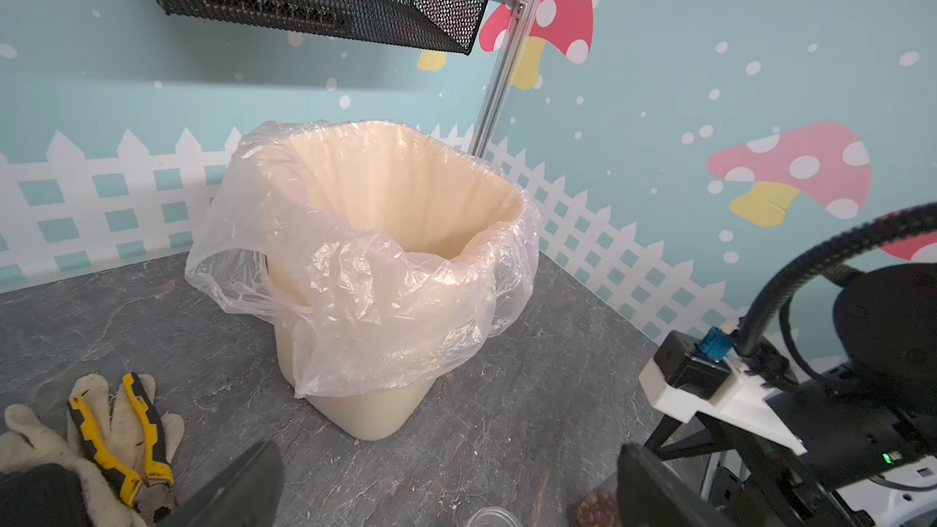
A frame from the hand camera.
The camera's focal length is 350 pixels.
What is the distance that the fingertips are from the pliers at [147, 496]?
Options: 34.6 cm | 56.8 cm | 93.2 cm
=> 34.6 cm
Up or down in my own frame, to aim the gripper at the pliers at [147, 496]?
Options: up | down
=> down
